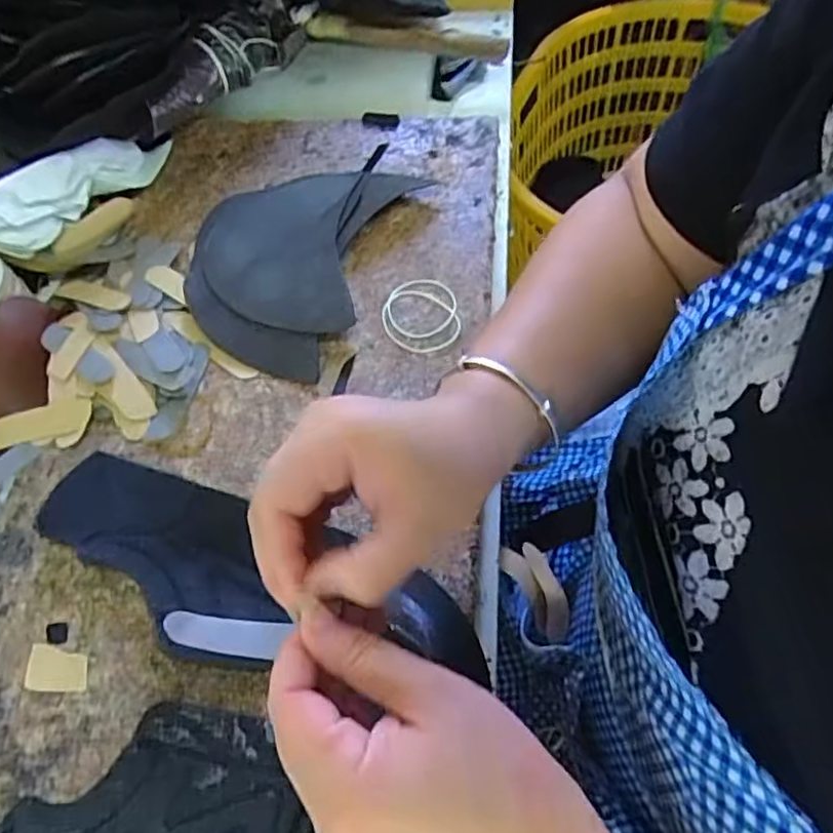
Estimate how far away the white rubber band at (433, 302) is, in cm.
45.5
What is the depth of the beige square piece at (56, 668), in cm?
35.5
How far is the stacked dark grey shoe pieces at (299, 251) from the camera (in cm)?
48.5
